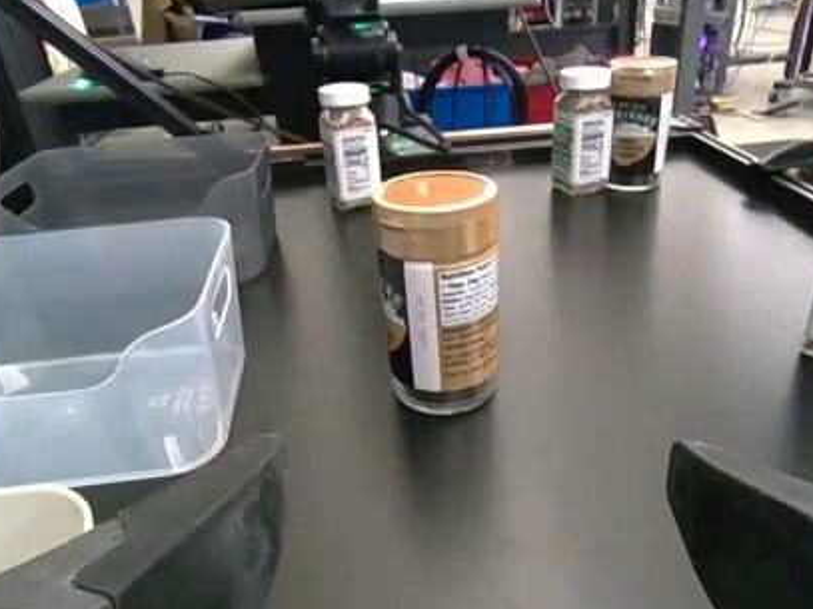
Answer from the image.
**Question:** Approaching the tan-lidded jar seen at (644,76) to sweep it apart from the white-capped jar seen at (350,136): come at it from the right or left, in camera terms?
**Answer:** left

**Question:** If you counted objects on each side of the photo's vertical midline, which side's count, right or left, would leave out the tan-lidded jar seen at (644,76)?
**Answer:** left

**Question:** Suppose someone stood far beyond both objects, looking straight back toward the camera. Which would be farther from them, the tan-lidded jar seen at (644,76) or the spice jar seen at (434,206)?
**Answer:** the spice jar

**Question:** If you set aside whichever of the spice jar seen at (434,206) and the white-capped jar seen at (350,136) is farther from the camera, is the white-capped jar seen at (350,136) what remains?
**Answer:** no

